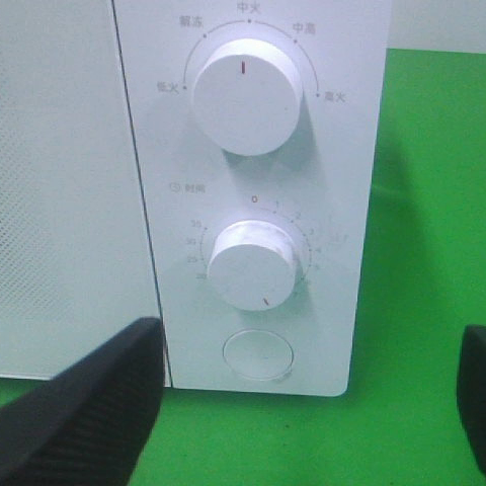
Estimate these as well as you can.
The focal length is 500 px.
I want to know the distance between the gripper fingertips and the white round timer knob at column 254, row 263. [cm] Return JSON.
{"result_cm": 8.8}

